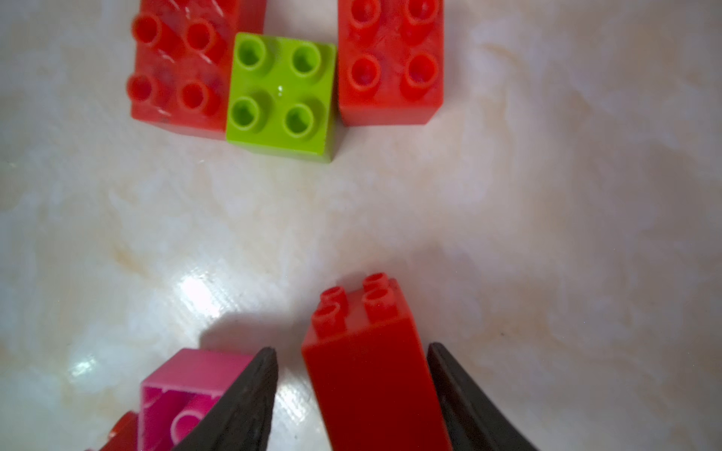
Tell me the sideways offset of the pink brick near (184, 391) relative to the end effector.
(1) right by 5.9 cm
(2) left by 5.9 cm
(2) left by 5.9 cm

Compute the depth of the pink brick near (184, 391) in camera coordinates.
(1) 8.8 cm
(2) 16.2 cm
(1) 8.8 cm

